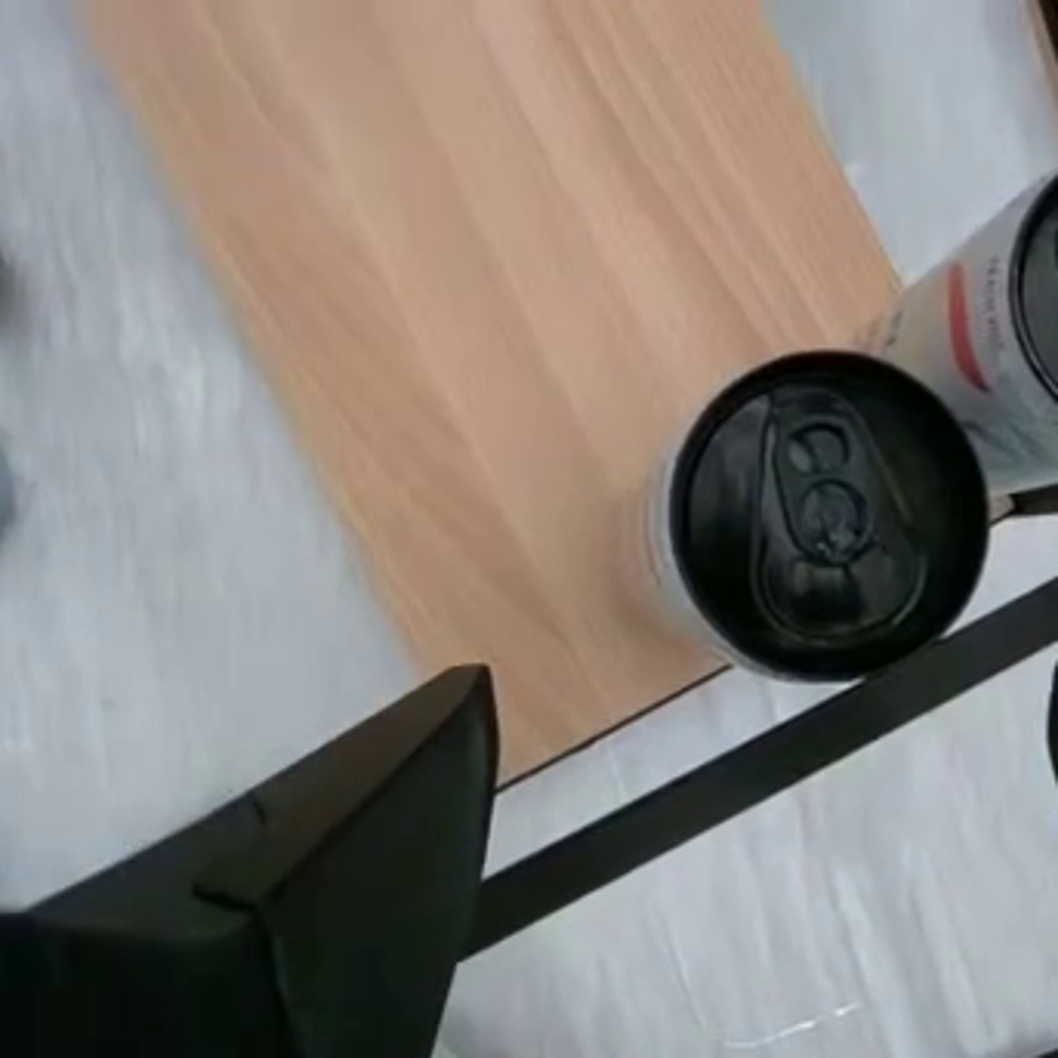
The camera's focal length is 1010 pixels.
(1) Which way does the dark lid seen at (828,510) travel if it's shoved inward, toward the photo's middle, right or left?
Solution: left
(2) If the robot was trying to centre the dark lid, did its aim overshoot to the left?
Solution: yes
